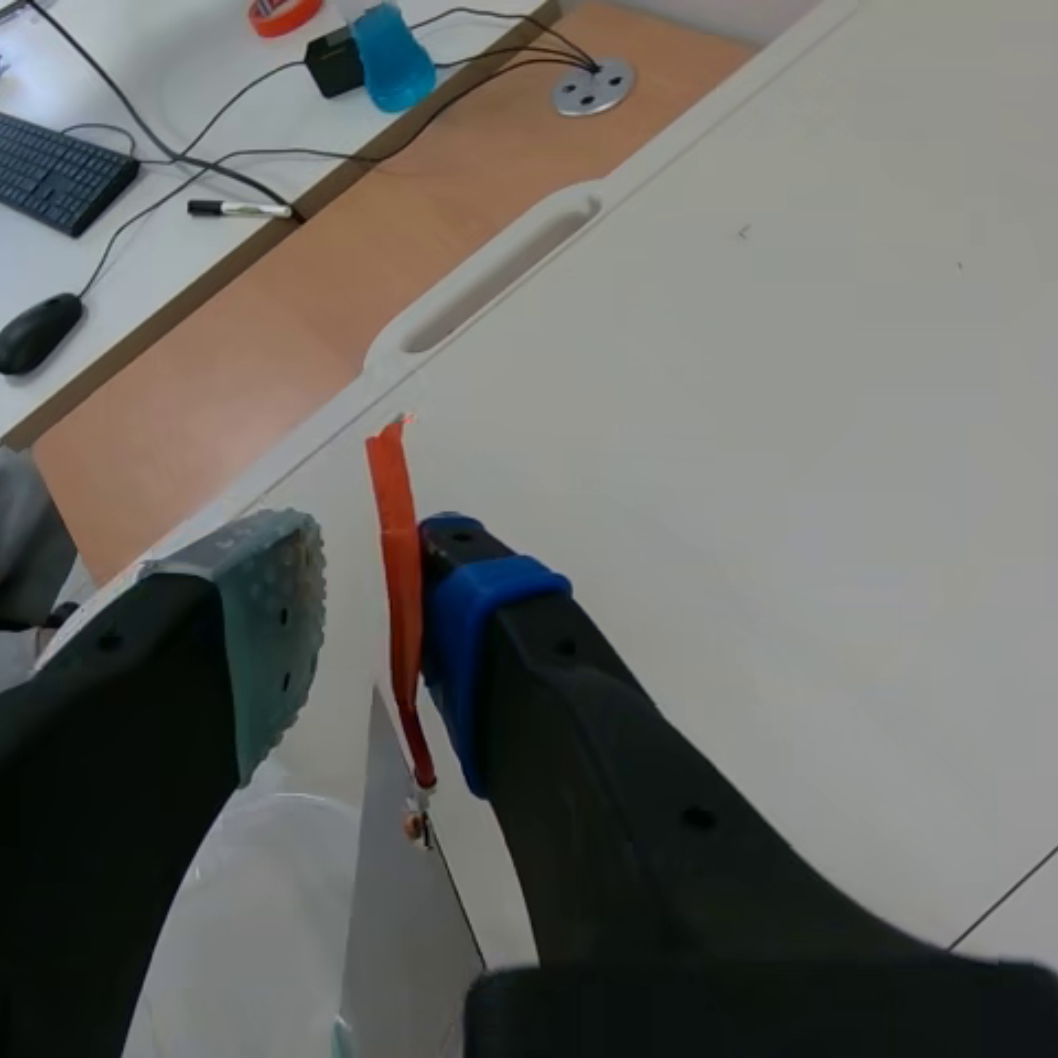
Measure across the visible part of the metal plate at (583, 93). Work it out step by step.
Actual size ≈ 7.2 cm
Edges: (553, 105), (633, 73)
Size in pixels = sqrt((633 - 553)^2 + (105 - 73)^2) = 86 px
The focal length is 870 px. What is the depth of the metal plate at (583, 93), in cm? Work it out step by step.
Depth = focal length * actual size / size in pixels = 870 * 7.2 / 86 = 72.8 cm
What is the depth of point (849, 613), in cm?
24.1
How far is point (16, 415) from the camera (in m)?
0.796
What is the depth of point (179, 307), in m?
0.805
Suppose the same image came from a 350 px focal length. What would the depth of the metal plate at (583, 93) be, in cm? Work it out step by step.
Depth = focal length * actual size / size in pixels = 350 * 7.2 / 86 = 29.3 cm
